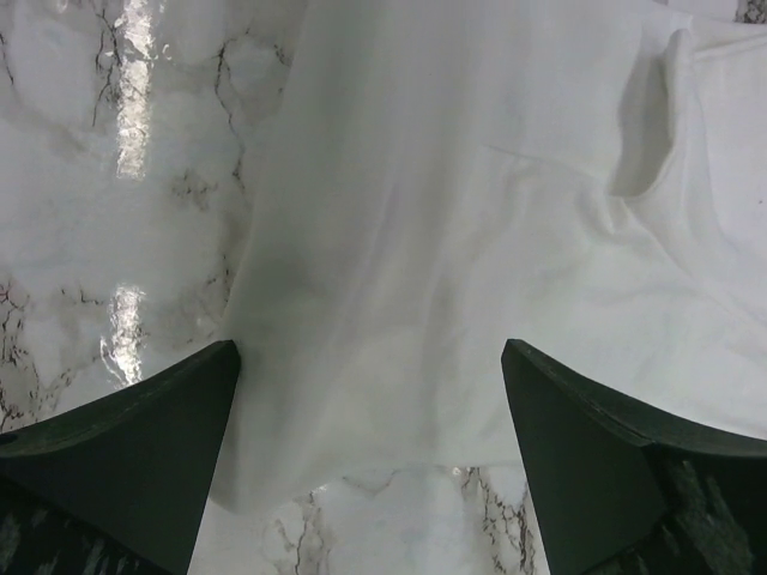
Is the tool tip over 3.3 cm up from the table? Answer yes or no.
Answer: Yes
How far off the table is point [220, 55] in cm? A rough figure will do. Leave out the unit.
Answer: 0
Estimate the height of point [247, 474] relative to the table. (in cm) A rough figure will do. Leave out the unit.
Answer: 2
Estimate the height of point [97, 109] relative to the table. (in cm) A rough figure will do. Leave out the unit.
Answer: 0
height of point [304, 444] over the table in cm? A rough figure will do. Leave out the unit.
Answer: 2
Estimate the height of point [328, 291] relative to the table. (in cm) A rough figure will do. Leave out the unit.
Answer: 2
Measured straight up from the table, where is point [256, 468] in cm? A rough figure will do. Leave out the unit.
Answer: 2
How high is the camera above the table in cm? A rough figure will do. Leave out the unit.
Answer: 19
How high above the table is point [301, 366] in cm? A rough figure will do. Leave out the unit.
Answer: 2
